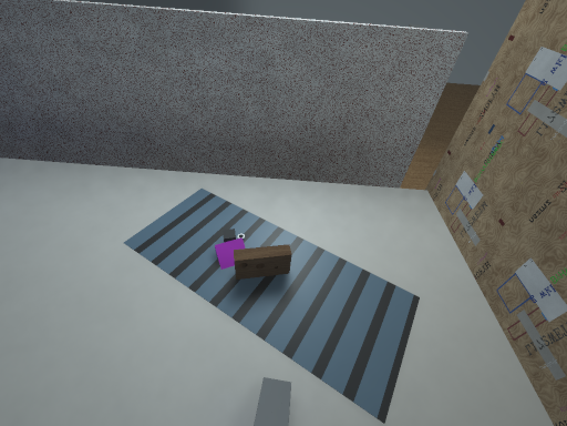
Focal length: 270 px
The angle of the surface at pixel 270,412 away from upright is 57 deg.
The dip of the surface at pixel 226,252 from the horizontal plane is 23 deg.
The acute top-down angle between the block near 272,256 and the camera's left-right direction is 10 deg.
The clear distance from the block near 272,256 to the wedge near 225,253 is 1 centimeter.
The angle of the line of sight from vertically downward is 47 deg.
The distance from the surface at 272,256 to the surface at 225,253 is 13 centimeters.
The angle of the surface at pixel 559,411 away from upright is 0 deg.
